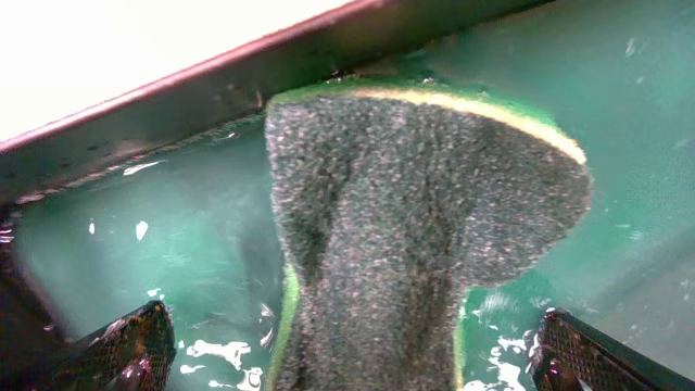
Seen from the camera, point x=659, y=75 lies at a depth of 8 centimetres.
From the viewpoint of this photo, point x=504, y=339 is 10 centimetres away.
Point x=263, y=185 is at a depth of 9 centimetres.
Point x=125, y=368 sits 8 centimetres from the camera.
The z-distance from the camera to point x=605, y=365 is 7 centimetres.
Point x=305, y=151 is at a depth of 8 centimetres.
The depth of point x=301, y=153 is 8 centimetres.
